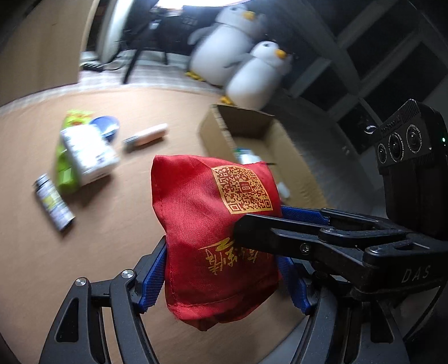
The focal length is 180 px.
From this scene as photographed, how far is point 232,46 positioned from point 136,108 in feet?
0.963

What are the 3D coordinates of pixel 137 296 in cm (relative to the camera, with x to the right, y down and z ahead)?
(-3.9, 5.1, 6.0)

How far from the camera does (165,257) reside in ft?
0.308

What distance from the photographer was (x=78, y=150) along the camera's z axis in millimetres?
144

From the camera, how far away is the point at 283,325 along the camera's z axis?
191mm

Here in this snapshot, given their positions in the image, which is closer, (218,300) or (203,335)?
(218,300)

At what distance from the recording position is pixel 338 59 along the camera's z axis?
623mm

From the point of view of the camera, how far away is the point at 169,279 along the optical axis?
0.292 ft

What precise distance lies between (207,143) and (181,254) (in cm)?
22.5

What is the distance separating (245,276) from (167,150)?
21.8 cm

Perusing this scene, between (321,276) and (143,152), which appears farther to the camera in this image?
(143,152)

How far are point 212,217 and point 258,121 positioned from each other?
313 millimetres

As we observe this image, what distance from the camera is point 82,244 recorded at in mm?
137

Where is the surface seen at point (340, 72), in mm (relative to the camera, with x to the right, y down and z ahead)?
(712, -687, 749)

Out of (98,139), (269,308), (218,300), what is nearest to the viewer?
(218,300)

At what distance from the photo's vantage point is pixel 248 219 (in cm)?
9.3

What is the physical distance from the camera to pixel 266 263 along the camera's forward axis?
4.15 inches
